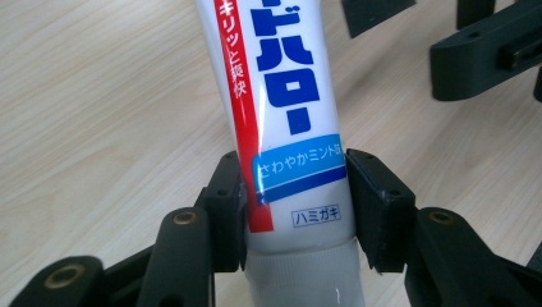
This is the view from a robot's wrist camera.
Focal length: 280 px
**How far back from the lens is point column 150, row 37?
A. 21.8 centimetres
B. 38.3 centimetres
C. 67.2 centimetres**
A

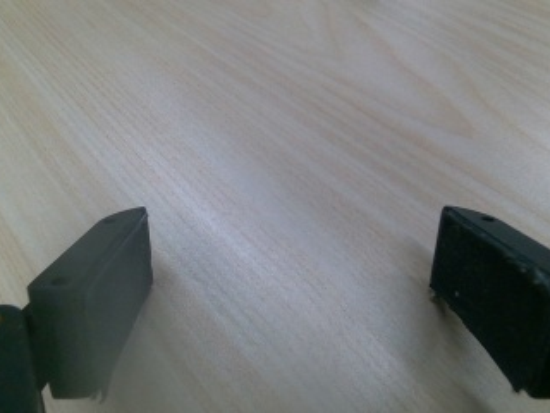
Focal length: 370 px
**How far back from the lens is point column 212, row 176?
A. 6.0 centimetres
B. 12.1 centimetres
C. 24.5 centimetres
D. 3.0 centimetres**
B

